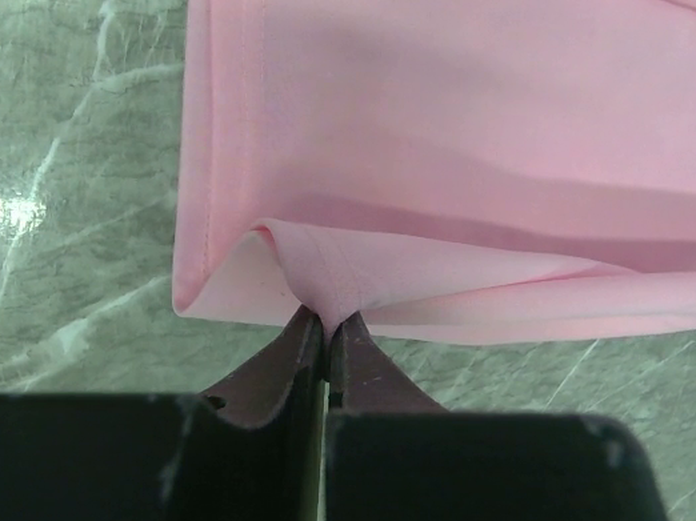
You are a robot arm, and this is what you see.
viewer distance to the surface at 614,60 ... 23 cm
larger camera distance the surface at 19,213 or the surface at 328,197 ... the surface at 328,197
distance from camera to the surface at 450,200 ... 23 cm
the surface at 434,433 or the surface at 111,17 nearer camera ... the surface at 434,433
